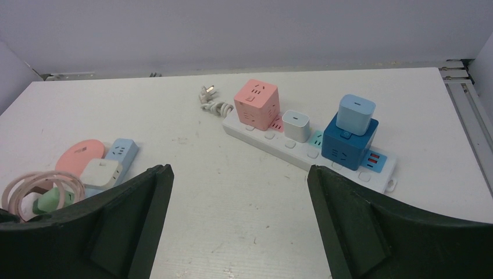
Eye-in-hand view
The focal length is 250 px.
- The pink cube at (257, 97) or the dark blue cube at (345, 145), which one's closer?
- the dark blue cube
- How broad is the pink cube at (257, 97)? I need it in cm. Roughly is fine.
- 9 cm
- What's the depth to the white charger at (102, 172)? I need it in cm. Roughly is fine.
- 47 cm
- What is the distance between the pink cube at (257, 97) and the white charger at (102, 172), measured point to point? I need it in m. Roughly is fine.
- 0.32 m
